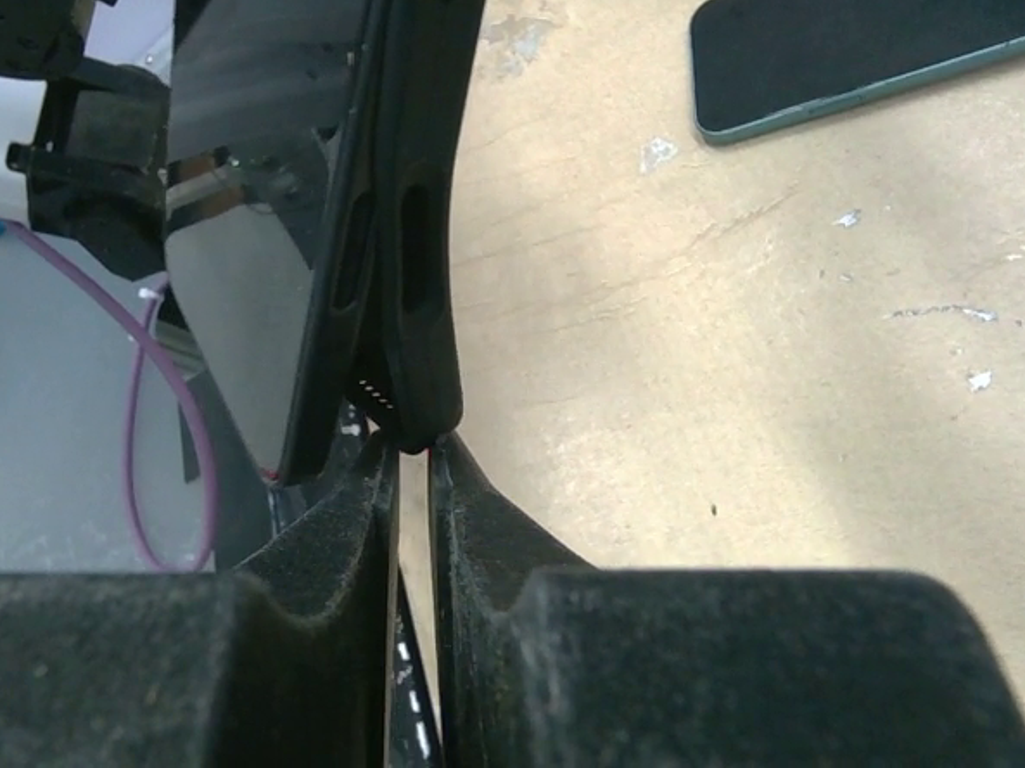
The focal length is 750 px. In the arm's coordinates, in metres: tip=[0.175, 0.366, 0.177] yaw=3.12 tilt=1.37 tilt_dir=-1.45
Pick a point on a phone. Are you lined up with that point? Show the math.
Phone: pixel (899, 11)
Where the gripper would land if it went straight down: (689, 557)
Offset right in the image: about 0.111 m
Offset up in the image: about 0.179 m
Image right, in the arm's axes = (cos(yaw), sin(yaw)) = (cos(3.12), sin(3.12)) = (-1.000, 0.022)
Image up, in the arm's axes = (-sin(yaw), cos(yaw)) = (-0.022, -1.000)
Move = offset right * image right + offset up * image up = 0.111 * (-1.000, 0.022) + 0.179 * (-0.022, -1.000) = (-0.115, -0.177) m
Target = tip + move = (0.175, 0.366) + (-0.115, -0.177) = (0.060, 0.189) m
Length of the move = sqrt((-0.115)^2 + (-0.177)^2) = 0.211 m
Lined up (within 0.02 m)? 0.211 >= 0.02, so no
